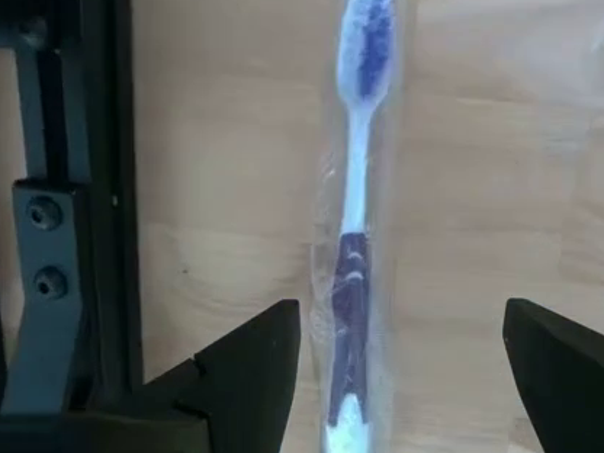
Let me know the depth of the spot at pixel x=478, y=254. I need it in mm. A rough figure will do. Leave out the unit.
134
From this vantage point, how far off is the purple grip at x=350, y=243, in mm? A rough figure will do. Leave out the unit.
144
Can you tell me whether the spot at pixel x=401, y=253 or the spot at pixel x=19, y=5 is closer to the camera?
spot at pixel x=19, y=5
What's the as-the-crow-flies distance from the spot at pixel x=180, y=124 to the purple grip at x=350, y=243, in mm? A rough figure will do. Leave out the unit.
64
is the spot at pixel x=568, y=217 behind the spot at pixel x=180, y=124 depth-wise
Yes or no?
no
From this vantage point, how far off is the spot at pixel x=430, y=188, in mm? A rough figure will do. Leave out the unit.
133
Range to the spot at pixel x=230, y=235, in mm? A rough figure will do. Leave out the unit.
156
